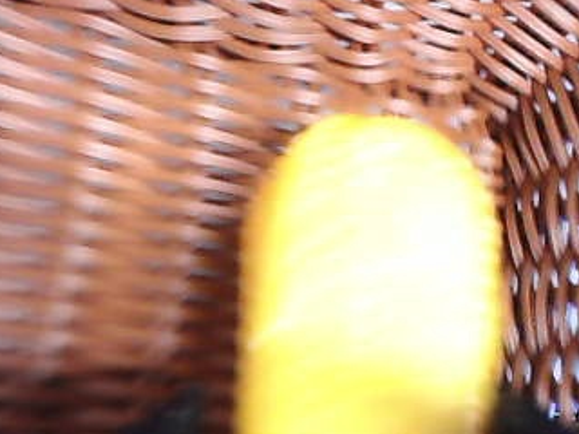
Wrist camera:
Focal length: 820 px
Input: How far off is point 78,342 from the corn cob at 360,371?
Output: 69 mm
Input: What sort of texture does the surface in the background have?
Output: It has a woven wicker texture, with strands crossing over and under each other.
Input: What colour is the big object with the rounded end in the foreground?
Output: It is bright yellow.
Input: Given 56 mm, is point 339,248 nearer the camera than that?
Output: nope
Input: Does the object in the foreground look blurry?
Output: Yes, it's quite blurry.
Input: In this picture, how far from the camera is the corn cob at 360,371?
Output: 117 mm
